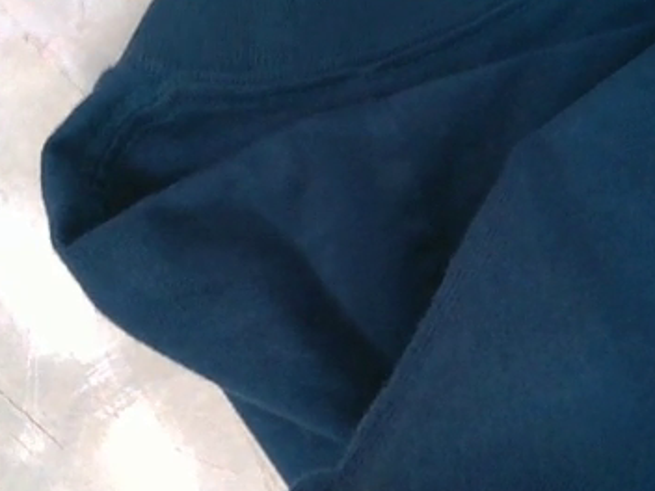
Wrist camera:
Distance of pixel (118, 244) relative to pixel (270, 179) in cm? Answer in JSON. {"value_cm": 3.5}
Distance of pixel (631, 93) relative to pixel (125, 359) in cm? Answer in JSON. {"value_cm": 12.3}
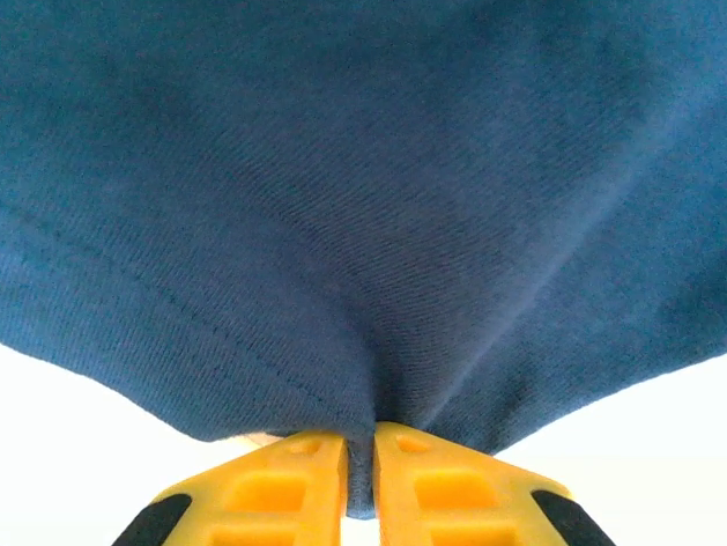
Distance of pixel (476, 31) relative to pixel (45, 458) in cm? Answer in JSON. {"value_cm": 11.4}
Distance of pixel (253, 237) relative to pixel (428, 390) in cm? Answer in JSON. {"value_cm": 4.0}
